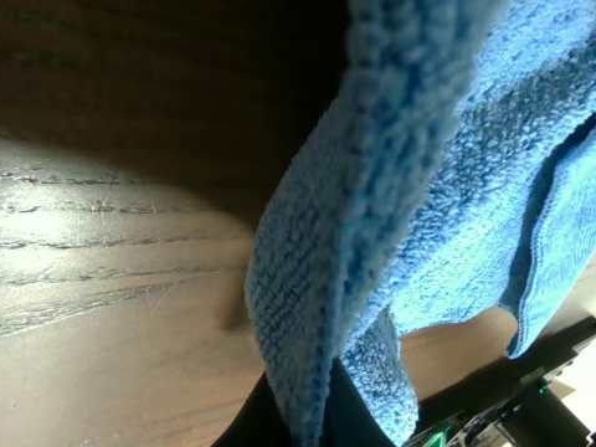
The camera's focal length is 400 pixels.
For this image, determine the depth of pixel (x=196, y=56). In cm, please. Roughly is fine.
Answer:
7
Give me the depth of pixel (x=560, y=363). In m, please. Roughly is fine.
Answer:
0.42
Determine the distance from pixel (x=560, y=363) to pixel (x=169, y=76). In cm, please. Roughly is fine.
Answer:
49
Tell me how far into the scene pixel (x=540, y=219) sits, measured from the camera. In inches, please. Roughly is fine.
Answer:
7
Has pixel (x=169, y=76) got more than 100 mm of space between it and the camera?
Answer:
No.
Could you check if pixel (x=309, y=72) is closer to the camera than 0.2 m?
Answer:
Yes.
